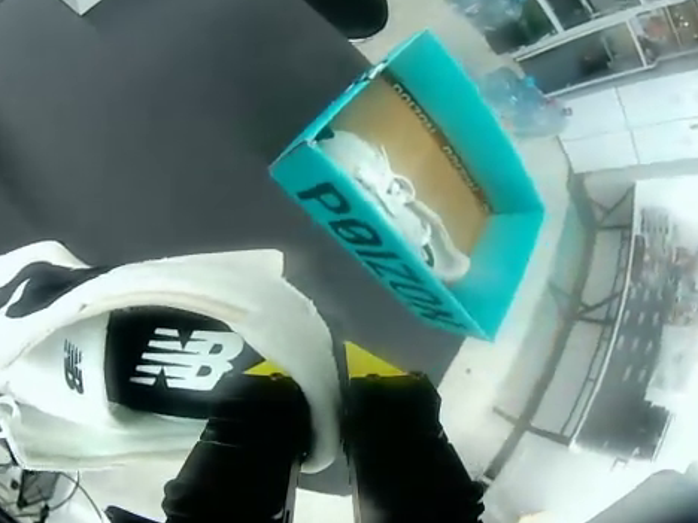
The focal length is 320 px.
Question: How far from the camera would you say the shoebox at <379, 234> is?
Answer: The depth is 0.362 m.

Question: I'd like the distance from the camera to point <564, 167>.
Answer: About 2.473 m.

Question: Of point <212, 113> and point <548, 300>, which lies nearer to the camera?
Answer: Point <212, 113> is in front.

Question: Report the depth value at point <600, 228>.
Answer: Close to 2.839 m.

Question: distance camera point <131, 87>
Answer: Around 0.312 m.

